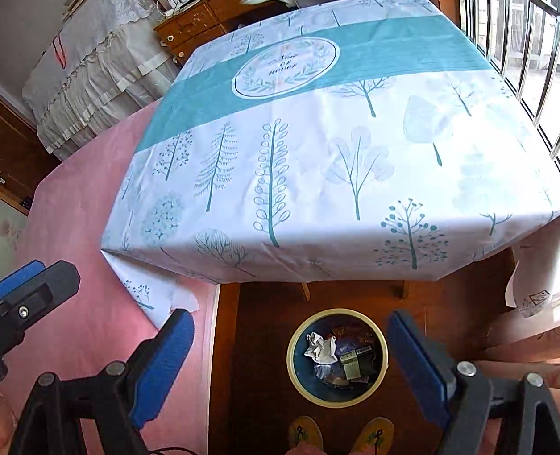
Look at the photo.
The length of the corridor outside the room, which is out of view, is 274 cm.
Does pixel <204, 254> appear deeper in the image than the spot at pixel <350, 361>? No.
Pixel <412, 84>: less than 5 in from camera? No.
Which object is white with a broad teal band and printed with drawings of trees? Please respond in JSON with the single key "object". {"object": "tablecloth"}
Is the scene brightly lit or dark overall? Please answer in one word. Bright
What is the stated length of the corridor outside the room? 274 cm
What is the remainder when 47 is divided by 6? The remainder is 5.
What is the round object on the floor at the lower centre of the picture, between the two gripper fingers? A waste bin
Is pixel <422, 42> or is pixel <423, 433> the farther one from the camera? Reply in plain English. The farther one is pixel <423, 433>.
